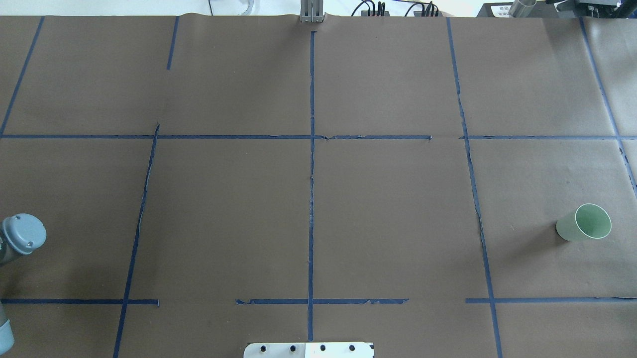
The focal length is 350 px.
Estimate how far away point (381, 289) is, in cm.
76.4
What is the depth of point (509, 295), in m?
0.765
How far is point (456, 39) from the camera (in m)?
1.015
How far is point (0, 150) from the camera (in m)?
0.872
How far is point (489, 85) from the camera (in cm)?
95.6
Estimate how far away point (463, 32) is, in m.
1.023
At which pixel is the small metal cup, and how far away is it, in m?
(519, 9), 1.077 m
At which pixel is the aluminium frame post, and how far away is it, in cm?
(311, 11), 99.2 cm
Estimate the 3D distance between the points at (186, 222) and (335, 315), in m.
0.407
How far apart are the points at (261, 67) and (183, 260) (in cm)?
55.5
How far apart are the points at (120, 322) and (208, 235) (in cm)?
24.9
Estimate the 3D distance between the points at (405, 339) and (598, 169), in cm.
65.2
